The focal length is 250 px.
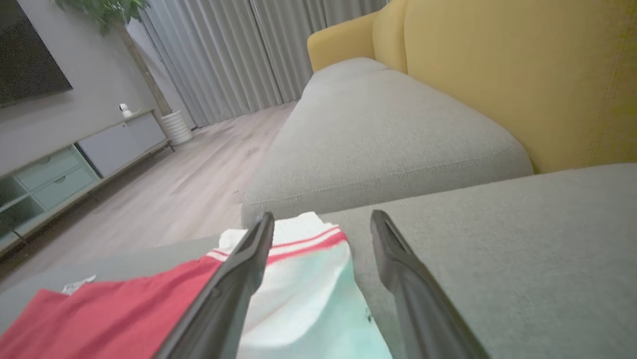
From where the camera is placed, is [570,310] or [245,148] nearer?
[570,310]

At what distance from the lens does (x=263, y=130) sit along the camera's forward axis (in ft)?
7.71

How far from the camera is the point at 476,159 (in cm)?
40.8

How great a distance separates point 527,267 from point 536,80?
39.1 centimetres

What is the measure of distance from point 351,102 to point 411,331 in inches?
31.19

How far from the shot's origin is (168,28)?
9.761 feet

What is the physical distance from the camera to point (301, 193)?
0.47m

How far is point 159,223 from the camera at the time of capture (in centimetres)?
129.4

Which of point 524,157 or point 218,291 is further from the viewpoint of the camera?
point 524,157

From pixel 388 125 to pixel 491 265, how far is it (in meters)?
0.41

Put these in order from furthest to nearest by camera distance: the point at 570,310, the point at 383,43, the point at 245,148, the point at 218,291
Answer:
1. the point at 245,148
2. the point at 383,43
3. the point at 570,310
4. the point at 218,291

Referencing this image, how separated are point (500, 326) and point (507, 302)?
1.9 centimetres

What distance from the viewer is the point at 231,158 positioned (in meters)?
1.90

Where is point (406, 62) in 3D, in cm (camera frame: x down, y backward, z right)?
(-72.2, -127.8, 46.0)

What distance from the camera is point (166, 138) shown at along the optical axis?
103.26 inches

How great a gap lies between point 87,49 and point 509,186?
3.43 meters

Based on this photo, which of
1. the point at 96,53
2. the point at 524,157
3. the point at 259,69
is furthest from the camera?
the point at 259,69

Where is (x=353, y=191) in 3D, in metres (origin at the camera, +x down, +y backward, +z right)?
(-0.016, -0.447, 0.062)

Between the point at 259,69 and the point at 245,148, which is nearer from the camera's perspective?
the point at 245,148

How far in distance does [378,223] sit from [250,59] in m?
3.60

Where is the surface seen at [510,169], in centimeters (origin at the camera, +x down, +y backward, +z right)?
(-5.0, -40.3, 31.9)

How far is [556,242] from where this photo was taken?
0.18 metres

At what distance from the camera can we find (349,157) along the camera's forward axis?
1.571 feet
